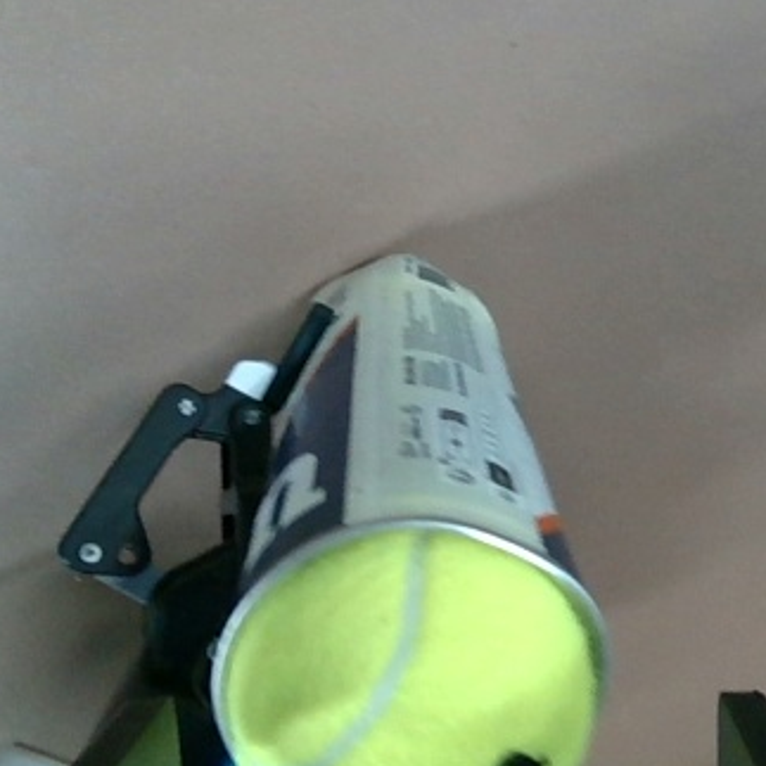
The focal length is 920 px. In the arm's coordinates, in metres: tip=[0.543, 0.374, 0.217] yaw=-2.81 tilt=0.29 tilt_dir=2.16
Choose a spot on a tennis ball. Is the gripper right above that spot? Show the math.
Tennis ball: pixel (411, 700)
Where the gripper would land: (450, 710)
Error right in the image ≈ -0.007 m
Error up in the image ≈ 0.011 m
Image right, in the arm's axes = (cos(yaw), sin(yaw)) = (cos(-2.81), sin(-2.81)) = (-0.946, -0.326)
Image up, in the arm's axes = (-sin(yaw), cos(yaw)) = (0.326, -0.946)
Move = error right * image right + error up * image up = -0.007 * (-0.946, -0.326) + 0.011 * (0.326, -0.946) = (0.010, -0.008) m
Target = tip + move = (0.543, 0.374) + (0.010, -0.008) = (0.553, 0.366) m
Length of the move = sqrt(0.010^2 + (-0.008)^2) = 0.013 m
Lined up (within 0.02 m)? 0.013 < 0.02, so yes
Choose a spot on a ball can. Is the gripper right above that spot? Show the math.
Ball can: pixel (420, 430)
Where the gripper would land: (450, 710)
Error right in the image ≈ -0.004 m
Error up in the image ≈ 0.033 m
Image right, in the arm's axes = (cos(yaw), sin(yaw)) = (cos(-2.81), sin(-2.81)) = (-0.946, -0.326)
Image up, in the arm's axes = (-sin(yaw), cos(yaw)) = (0.326, -0.946)
Move = error right * image right + error up * image up = -0.004 * (-0.946, -0.326) + 0.033 * (0.326, -0.946) = (0.015, -0.030) m
Target = tip + move = (0.543, 0.374) + (0.015, -0.030) = (0.558, 0.344) m
Length of the move = sqrt(0.015^2 + (-0.030)^2) = 0.034 m
Lined up (within 0.02 m)? 0.034 >= 0.02, so no
